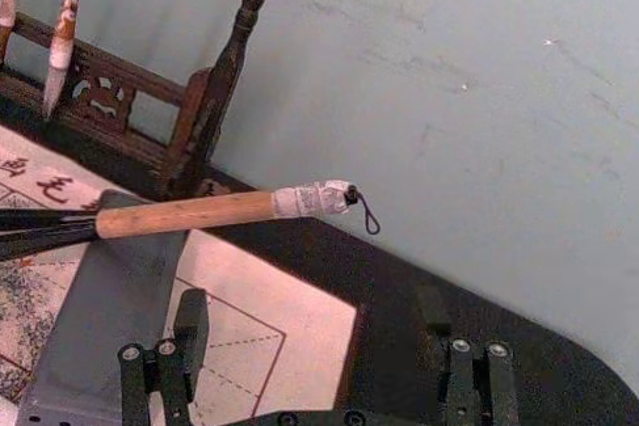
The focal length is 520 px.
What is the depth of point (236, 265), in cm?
35.5
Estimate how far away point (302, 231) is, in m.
0.424
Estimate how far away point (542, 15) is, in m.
0.352
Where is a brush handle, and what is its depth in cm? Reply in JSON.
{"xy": [320, 198], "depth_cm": 21.9}
